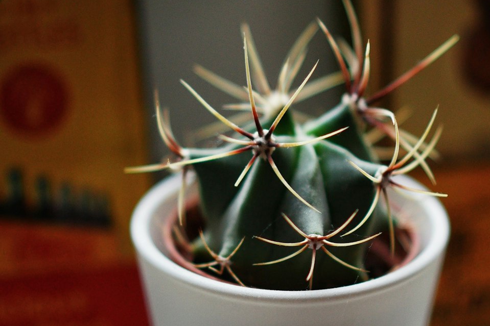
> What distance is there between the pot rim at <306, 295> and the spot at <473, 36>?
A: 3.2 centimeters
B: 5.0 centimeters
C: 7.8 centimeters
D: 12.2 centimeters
D: 12.2 centimeters
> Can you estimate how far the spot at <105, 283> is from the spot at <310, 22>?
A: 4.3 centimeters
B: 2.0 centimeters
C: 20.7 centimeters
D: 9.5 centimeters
D: 9.5 centimeters
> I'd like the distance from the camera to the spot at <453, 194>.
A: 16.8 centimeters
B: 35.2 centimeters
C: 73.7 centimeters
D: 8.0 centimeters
B: 35.2 centimeters
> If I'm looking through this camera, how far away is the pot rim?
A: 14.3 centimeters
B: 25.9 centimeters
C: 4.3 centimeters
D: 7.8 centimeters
B: 25.9 centimeters
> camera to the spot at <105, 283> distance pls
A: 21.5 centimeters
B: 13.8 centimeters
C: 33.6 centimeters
C: 33.6 centimeters
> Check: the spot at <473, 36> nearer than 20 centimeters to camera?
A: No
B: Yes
A: No
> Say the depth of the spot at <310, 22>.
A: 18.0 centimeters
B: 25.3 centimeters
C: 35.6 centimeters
C: 35.6 centimeters
